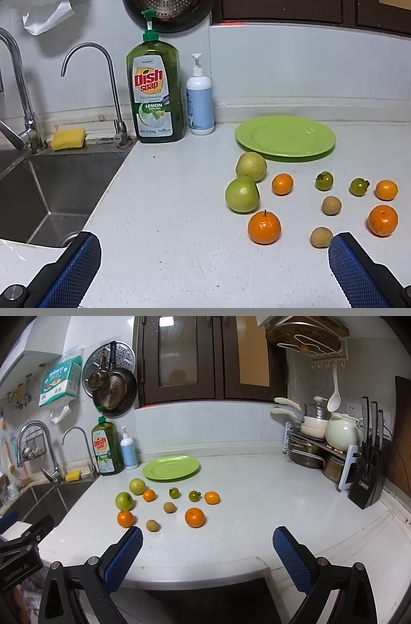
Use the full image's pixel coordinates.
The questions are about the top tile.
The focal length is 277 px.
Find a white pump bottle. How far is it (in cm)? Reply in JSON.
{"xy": [200, 100], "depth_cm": 60.5}
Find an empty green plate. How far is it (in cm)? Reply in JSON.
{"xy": [286, 138], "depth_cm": 59.6}
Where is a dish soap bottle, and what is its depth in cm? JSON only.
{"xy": [155, 93], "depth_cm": 56.3}
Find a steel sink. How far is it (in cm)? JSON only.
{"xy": [6, 192], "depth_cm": 55.0}
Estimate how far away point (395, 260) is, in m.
0.270
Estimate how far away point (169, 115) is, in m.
0.589
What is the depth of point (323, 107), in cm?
68.7
